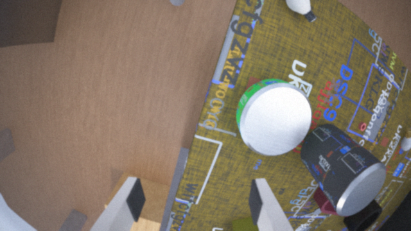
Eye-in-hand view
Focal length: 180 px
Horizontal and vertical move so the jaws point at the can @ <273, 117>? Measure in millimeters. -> The end effector points straight at the can @ <273, 117> after shifting 76 mm to the right and 31 mm up.
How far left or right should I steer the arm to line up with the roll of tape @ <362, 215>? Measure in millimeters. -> The sideways correction needed to align the end effector with the roll of tape is 363 mm to the right.
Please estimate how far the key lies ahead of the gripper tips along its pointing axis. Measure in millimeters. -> To be level with the key, the gripper must still advance 105 mm.
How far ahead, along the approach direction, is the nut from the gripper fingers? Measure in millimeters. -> In the gripper's forward direction, the gap from the tips to the nut measures 100 mm.
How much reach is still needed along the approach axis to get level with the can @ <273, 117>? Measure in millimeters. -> In the gripper's forward direction, the gap from the tips to the can @ <273, 117> measures 71 mm.
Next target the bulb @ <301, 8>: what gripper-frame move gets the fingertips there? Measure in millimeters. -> Reaching the bulb @ <301, 8> means the fingers travel 107 mm to the right, 147 mm up and 84 mm forward.
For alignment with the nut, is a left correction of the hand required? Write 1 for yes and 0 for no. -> 0
